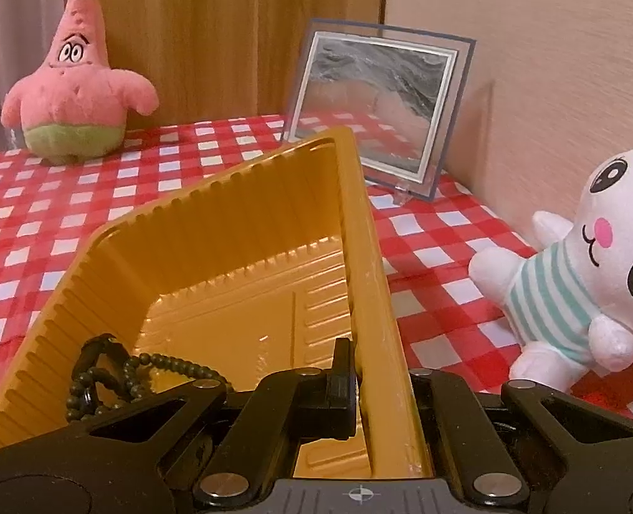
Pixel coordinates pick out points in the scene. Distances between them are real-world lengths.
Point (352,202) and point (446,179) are 36.0cm apart.
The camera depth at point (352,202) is 18.9cm.
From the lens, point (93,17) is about 51.7cm away.
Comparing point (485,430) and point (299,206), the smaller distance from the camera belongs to point (485,430).
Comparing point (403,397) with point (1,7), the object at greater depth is point (1,7).
